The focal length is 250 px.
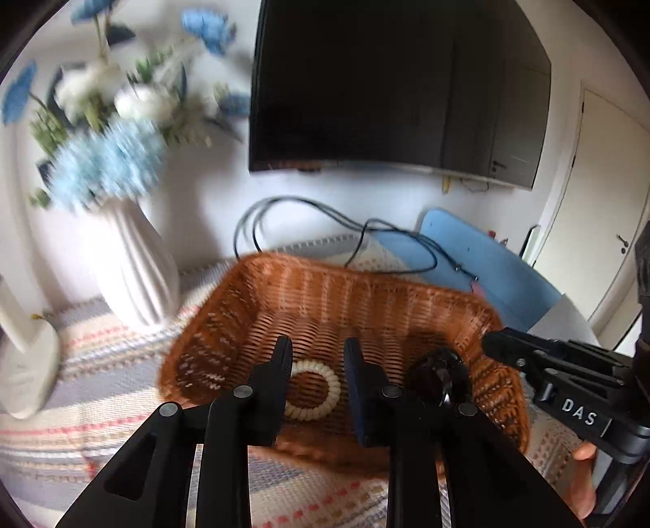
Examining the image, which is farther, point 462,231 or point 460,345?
point 462,231

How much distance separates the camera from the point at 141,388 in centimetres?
18.6

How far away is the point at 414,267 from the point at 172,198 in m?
0.382

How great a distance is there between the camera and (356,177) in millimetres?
397

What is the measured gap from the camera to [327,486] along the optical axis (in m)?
0.148

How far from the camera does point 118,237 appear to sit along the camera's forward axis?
168mm

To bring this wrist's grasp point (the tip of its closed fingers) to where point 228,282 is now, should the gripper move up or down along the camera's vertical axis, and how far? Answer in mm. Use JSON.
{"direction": "up", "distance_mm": 30}

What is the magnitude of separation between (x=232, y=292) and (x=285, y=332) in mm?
68

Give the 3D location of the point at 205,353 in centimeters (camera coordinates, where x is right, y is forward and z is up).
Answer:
(-9.5, 18.5, -6.3)

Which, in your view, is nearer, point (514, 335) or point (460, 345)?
point (514, 335)

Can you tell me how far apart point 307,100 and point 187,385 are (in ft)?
0.844

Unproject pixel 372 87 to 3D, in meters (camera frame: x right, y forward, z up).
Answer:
(0.055, 0.203, 0.198)

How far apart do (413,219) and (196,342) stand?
1.653 ft

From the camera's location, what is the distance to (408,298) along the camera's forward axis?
0.840 feet

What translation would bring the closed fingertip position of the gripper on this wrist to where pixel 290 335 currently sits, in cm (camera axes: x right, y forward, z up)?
(-3.0, 12.2, -2.5)

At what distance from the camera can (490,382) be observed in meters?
0.184

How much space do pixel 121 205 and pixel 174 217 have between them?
0.129 metres

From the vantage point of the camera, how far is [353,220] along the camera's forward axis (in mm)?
448

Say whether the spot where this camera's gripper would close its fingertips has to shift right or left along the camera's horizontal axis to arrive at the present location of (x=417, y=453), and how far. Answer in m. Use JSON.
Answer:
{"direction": "right", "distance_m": 0.025}

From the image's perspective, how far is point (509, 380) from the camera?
163mm

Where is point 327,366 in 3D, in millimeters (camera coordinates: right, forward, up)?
(7, 209, -78)

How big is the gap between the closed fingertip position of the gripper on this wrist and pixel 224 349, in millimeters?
120

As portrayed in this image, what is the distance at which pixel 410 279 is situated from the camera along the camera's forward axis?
37.1 cm

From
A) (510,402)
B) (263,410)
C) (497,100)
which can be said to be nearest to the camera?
(263,410)

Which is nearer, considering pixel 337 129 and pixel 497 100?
pixel 337 129

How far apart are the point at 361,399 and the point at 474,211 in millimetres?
806

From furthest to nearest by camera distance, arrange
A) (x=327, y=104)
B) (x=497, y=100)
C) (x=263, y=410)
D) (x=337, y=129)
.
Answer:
(x=497, y=100) > (x=337, y=129) > (x=327, y=104) > (x=263, y=410)
